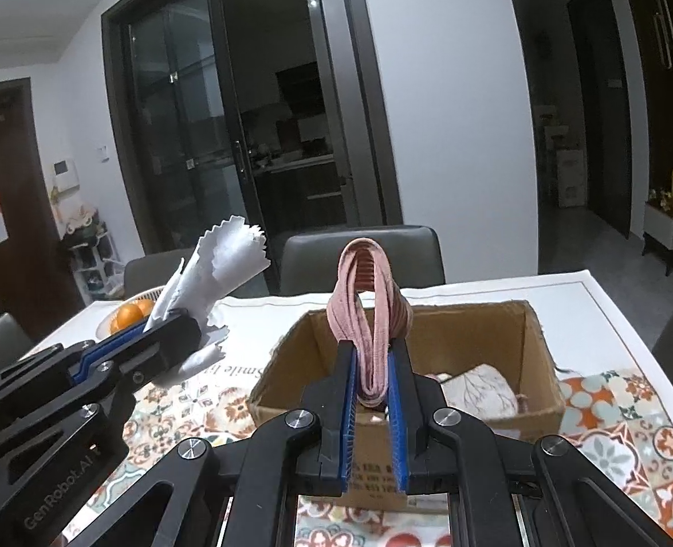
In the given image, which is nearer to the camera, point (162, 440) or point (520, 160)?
point (162, 440)

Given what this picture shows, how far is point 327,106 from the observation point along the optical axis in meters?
1.610

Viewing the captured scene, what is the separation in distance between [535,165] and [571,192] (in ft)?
7.302

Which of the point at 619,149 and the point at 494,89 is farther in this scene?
the point at 619,149

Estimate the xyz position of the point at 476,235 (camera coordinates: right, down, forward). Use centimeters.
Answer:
(59.3, -16.0, 141.5)

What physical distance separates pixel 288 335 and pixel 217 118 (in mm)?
1631

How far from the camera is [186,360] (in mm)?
141

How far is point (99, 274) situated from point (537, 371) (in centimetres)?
235.5

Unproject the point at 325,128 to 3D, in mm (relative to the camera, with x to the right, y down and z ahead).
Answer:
(-136, -1528, 3535)

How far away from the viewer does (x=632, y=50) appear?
1364 mm

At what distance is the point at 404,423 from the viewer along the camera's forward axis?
78mm

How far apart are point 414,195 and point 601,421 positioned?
4.038ft

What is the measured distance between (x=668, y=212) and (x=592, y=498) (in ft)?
8.003

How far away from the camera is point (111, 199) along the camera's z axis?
6.156ft

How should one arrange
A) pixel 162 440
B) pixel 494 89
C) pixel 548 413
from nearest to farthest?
pixel 548 413 → pixel 162 440 → pixel 494 89

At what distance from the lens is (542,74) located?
2.721m

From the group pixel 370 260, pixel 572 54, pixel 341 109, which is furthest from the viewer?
pixel 572 54

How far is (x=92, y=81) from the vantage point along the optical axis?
155.2 cm

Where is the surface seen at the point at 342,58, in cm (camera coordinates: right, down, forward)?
(1.0, -96.1, 137.6)

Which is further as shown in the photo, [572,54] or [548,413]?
[572,54]

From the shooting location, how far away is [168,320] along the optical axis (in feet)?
0.459

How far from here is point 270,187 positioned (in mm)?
3625

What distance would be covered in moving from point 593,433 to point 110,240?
251.5cm
